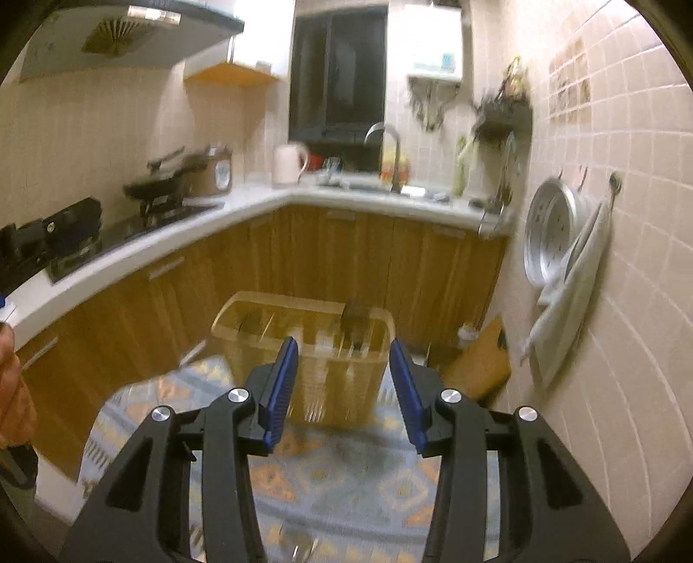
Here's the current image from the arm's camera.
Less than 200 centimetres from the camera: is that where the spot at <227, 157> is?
Yes.
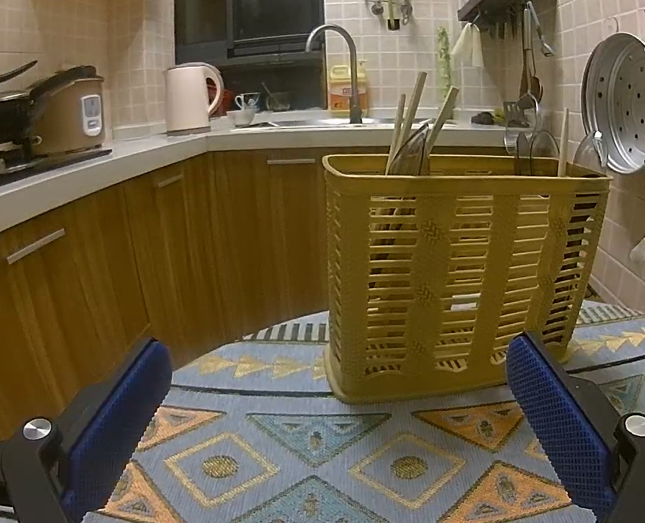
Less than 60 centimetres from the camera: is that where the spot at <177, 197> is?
No.
